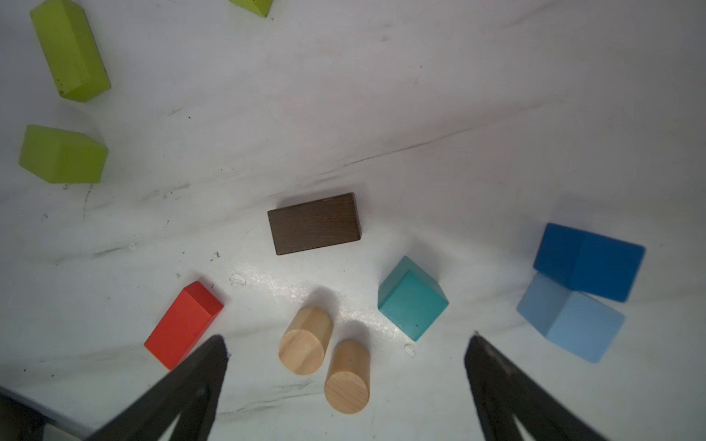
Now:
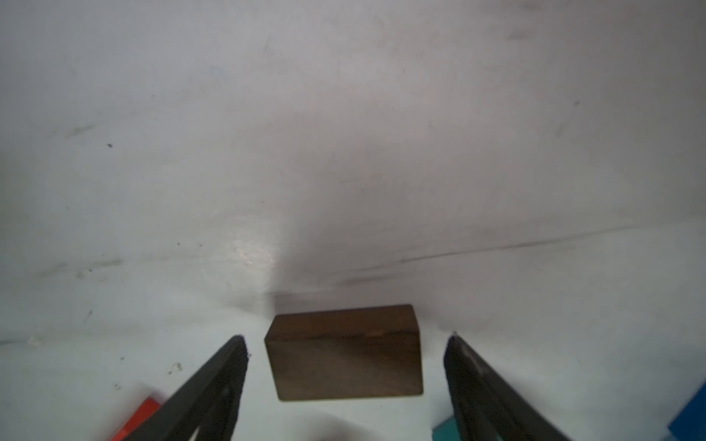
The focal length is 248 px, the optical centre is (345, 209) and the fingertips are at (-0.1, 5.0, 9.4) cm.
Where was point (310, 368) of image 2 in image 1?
[293, 227]
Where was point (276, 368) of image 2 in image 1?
[273, 230]
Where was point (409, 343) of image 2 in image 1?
[347, 202]
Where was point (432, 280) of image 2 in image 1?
[363, 176]
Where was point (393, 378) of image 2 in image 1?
[341, 228]
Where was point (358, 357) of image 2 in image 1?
[320, 216]
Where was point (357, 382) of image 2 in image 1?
[321, 234]
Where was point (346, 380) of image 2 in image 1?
[314, 233]
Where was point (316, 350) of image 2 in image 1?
[296, 214]
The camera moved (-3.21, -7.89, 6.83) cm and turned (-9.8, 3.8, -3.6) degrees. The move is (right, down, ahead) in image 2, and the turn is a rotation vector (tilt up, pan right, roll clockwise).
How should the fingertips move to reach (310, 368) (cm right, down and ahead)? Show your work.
Same point in image 1: (293, 227)
Lens distortion: small
With the camera's turn undone = (293, 227) rotated by (9.8, -3.8, 3.6) degrees = (276, 181)
Parallax in y = 181 − 368 = -187 px
Pixels from centre = 181 − 209 = -28 px
Depth = (focal length × move down − pixels from centre × move ahead) ÷ parallax = (248 × (-7.89) − (-28) × 6.83) ÷ (-187) = (-1956.72 − (-191.24)) ÷ (-187) = -1765.48 ÷ (-187) = 9.4 cm
Right of the camera ≈ -1.3 cm
Down from the camera ≈ 5.7 cm
From the fingertips = (right, down, depth) − fingertips = (-1.3, 5.7, 9.4) − (-0.1, 5.0, 9.4) = (-1.2, 0.7, 0.0) cm
Between the fingers? yes
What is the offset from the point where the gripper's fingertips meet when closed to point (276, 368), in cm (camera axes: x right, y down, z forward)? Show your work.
Same point in image 1: (273, 230)
Lens distortion: small
With the camera's turn undone = (273, 230) rotated by (9.8, -3.8, 3.6) degrees = (255, 182)
Parallax in y = 182 − 368 = -186 px
Pixels from centre = 182 − 209 = -27 px
Depth = (focal length × move down − pixels from centre × move ahead) ÷ parallax = (248 × (-7.89) − (-27) × 6.83) ÷ (-186) = (-1956.72 − (-184.41)) ÷ (-186) = -1772.31 ÷ (-186) = 9.5 cm
Right of the camera ≈ -2.7 cm
Down from the camera ≈ 5.8 cm
From the fingertips = (right, down, depth) − fingertips = (-2.7, 5.8, 9.5) − (-0.1, 5.0, 9.4) = (-2.6, 0.8, 0.1) cm
Between the fingers? maybe
